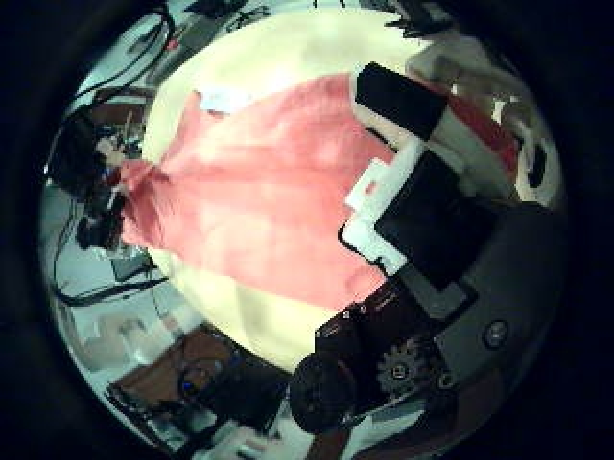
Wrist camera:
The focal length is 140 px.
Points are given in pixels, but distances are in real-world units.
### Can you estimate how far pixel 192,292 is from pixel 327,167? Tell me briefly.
The 3D distance between pixel 327,167 and pixel 192,292 comes to 45.0 cm.

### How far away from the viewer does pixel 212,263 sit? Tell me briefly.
Pixel 212,263 is at a depth of 21.2 cm.

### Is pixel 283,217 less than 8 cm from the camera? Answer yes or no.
No

